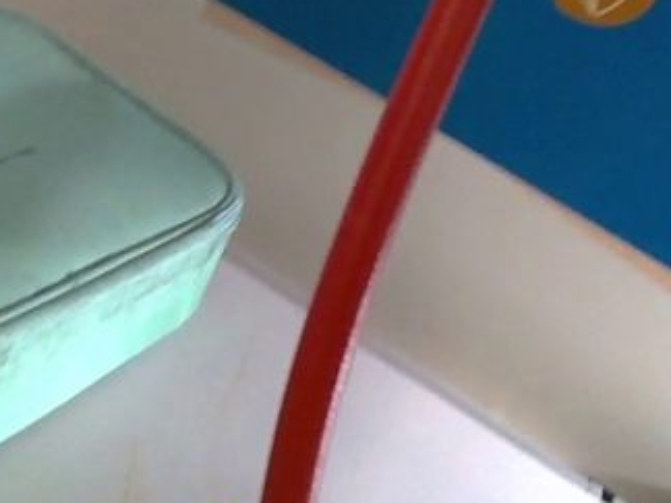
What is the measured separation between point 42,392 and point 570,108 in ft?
1.167

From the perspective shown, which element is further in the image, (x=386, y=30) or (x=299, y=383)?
(x=386, y=30)

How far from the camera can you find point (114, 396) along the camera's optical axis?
1.401 ft

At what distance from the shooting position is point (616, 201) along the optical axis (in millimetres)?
537

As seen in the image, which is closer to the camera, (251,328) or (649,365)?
(251,328)

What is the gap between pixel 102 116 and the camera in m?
0.462

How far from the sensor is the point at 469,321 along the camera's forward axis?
1.993ft

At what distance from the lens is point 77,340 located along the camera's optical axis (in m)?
0.369

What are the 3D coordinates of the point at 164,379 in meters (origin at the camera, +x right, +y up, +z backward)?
(-0.096, -0.072, -0.451)

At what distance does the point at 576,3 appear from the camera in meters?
0.496

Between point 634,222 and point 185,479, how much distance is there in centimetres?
32.3

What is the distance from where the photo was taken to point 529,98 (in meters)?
0.527

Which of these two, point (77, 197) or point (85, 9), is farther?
point (85, 9)

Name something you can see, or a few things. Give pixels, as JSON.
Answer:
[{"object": "red cable", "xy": [348, 299]}]

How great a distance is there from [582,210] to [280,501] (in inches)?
20.23

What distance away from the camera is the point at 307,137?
0.590 meters

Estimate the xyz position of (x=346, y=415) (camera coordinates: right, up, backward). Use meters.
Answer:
(0.006, -0.099, -0.495)

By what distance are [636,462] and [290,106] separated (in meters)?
0.356
